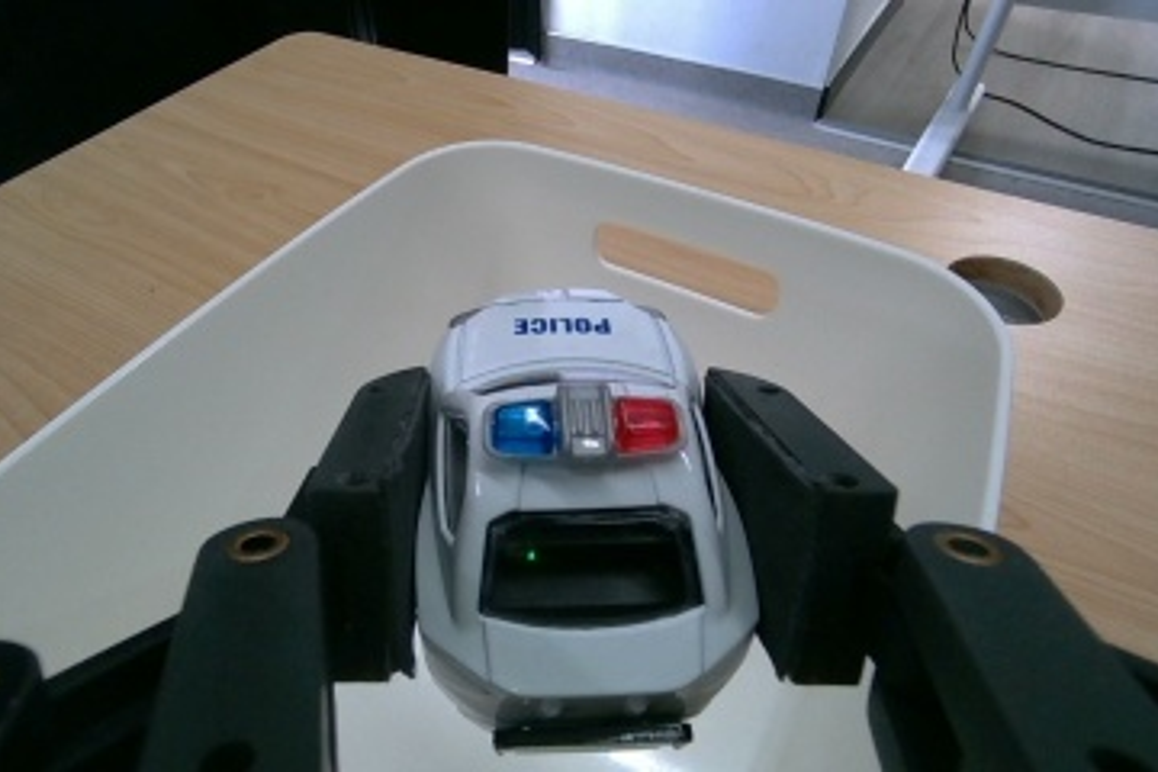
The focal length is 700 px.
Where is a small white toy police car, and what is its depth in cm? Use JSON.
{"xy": [590, 606], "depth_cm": 7.9}
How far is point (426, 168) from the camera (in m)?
0.258
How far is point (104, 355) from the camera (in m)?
0.333
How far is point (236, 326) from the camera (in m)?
0.217
